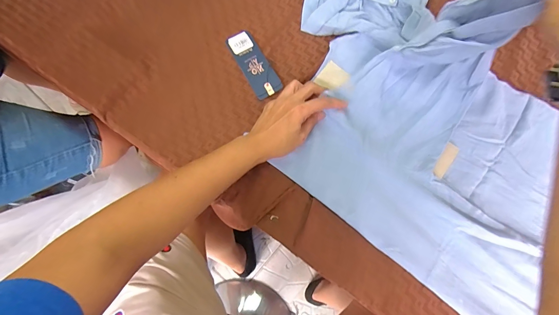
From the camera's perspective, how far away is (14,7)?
499 millimetres

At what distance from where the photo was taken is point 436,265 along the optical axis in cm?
42.2

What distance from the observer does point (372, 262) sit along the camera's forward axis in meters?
0.429

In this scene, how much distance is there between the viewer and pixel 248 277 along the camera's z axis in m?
1.012

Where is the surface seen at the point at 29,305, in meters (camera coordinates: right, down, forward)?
(-0.184, 0.109, 0.222)

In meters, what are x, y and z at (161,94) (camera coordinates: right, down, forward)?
(-0.192, -0.101, 0.488)

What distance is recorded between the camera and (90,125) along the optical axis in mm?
685

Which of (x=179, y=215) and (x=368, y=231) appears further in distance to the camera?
(x=368, y=231)

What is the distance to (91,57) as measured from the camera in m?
0.475

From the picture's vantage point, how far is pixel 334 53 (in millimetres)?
502

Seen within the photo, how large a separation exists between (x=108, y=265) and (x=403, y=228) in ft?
1.218

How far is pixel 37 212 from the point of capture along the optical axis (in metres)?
0.637

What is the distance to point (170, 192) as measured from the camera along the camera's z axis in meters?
0.343

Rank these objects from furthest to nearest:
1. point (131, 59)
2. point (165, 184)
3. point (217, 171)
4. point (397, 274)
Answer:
point (131, 59) > point (397, 274) > point (217, 171) > point (165, 184)

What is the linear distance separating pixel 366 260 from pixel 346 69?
30.4 cm

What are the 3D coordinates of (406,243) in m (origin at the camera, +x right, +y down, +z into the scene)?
(0.181, 0.121, 0.429)

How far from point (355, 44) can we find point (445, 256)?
35.6 cm

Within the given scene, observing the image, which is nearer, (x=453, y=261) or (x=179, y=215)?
(x=179, y=215)

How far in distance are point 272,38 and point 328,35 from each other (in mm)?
99

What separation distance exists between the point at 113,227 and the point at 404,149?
402 mm

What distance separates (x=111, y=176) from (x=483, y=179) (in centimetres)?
74.1

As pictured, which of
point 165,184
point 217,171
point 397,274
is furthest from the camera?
point 397,274

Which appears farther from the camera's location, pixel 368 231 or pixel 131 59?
pixel 131 59
